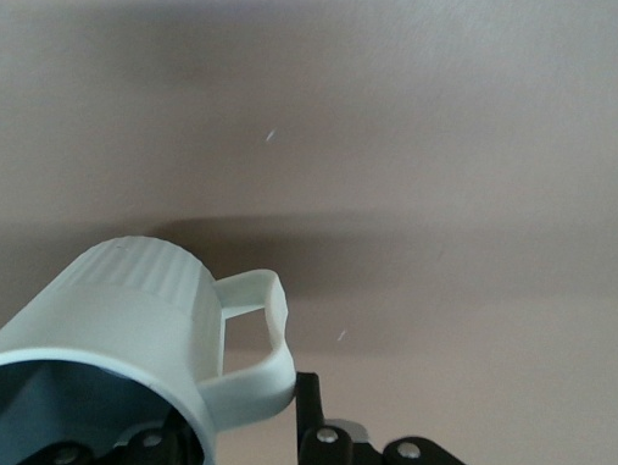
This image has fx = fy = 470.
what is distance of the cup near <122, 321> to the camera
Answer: 135 mm
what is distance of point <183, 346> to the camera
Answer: 142 mm
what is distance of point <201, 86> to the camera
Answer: 198 mm
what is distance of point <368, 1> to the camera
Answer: 185 mm
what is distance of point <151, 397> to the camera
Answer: 197 mm
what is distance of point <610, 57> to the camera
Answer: 195 mm
